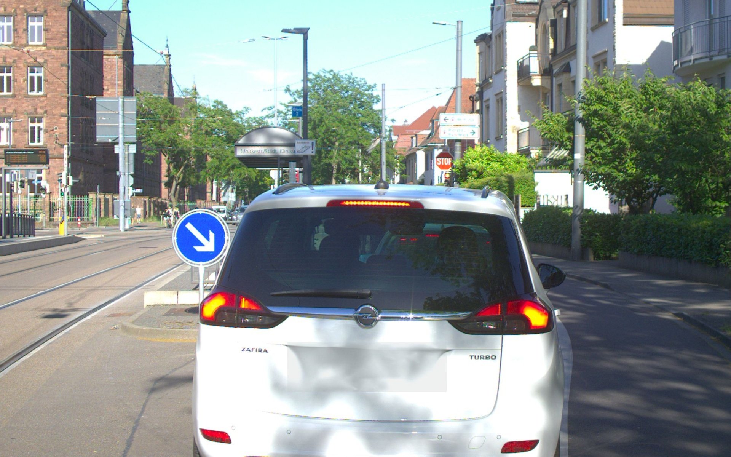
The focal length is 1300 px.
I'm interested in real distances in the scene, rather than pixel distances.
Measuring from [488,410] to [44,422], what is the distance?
444cm

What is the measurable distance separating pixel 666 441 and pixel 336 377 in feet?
12.2

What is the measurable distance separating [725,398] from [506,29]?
2409 inches

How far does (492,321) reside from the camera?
19.1 feet

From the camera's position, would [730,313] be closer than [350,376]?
No

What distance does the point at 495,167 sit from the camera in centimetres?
5660

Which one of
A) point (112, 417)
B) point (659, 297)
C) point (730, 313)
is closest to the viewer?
point (112, 417)

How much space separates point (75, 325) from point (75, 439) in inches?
325

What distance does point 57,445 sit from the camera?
8.31m

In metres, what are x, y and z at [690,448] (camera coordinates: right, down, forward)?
(2.18, 1.48, 8.69)

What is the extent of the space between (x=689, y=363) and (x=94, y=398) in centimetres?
622

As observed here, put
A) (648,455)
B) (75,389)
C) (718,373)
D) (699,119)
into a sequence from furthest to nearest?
(699,119)
(718,373)
(75,389)
(648,455)

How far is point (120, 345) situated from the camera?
1422 cm

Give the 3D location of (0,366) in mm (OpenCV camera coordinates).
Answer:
(-3408, 1332, 12246)

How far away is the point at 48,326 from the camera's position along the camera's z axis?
1627 centimetres

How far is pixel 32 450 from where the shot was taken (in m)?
8.15

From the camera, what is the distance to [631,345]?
48.7 ft

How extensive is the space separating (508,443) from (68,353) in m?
8.50

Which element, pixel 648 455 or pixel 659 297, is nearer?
pixel 648 455

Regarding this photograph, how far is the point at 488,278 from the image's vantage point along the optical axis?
588 cm

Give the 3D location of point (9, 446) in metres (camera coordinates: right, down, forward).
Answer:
(-2.24, 1.40, 8.27)

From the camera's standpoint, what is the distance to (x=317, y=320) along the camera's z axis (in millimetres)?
5871
